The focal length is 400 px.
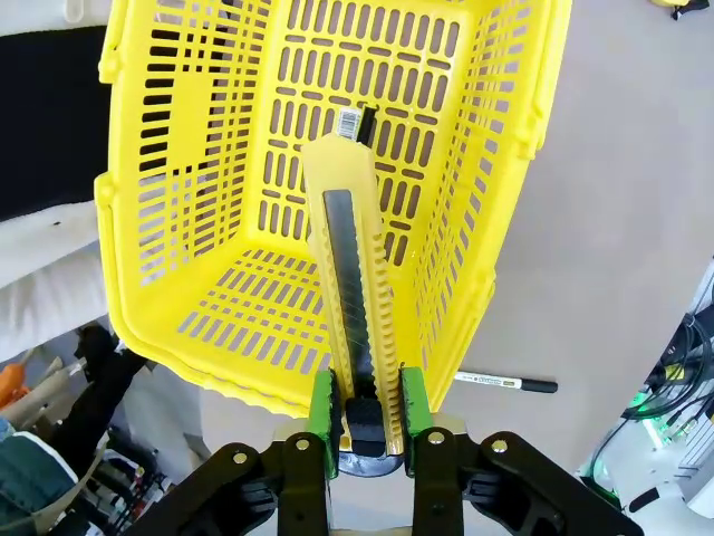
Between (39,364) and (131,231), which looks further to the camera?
(39,364)

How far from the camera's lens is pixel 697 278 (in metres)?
0.355

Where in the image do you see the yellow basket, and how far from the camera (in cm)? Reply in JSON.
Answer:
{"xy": [213, 168], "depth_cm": 33.9}

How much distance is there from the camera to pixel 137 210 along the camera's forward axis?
26.4cm

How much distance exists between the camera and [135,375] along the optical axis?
1905 mm

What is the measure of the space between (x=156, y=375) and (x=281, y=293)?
1.842 meters

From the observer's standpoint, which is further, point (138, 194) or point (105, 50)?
point (138, 194)

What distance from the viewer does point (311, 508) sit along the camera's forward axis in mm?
78

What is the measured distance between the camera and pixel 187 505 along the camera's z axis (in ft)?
0.258

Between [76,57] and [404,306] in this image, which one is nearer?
[76,57]

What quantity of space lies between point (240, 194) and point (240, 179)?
0.016 m

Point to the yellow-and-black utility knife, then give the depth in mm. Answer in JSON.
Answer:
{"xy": [357, 280], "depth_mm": 123}

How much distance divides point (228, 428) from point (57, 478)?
1.022 metres

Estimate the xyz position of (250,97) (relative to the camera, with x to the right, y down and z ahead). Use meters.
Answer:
(-0.101, -0.167, 0.358)

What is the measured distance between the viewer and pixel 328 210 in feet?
0.385

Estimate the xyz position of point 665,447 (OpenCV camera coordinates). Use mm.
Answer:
(558, 317, 520)

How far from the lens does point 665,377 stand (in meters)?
0.538

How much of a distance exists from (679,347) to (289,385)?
0.651m

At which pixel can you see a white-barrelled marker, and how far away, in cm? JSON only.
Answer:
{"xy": [508, 383], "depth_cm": 45.2}

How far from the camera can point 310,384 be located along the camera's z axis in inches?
11.42
